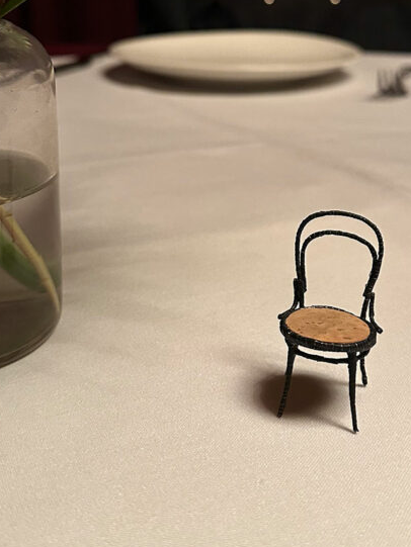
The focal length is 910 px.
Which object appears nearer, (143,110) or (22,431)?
(22,431)

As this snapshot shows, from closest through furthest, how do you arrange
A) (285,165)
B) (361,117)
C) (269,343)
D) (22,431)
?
(22,431) < (269,343) < (285,165) < (361,117)

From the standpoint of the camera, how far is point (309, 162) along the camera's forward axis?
2.48ft

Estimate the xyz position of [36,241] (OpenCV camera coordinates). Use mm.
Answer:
(-80, -16, 435)

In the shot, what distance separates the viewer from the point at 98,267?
1.79ft

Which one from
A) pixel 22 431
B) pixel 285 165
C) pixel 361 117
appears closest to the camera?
pixel 22 431

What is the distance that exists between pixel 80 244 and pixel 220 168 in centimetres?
20

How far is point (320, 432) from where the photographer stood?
0.38 metres

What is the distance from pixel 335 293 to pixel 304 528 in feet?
0.71

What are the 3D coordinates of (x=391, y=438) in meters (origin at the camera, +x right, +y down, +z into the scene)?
(0.08, 0.07, 0.38)

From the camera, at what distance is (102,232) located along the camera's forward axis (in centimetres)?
60

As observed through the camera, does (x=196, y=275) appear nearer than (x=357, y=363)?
No

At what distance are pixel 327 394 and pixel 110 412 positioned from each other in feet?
0.31

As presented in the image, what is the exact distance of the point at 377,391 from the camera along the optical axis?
0.41 m

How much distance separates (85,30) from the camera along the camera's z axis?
2.60 metres

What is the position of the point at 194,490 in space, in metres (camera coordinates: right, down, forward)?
(0.00, 0.08, 0.35)

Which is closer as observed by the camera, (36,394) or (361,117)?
(36,394)

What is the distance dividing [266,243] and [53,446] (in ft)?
0.84

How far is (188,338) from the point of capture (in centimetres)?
46

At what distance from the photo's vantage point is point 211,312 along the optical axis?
0.49m

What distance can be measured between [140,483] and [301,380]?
0.33 feet

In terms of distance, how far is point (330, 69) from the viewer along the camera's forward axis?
985 mm

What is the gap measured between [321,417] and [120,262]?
0.20 m
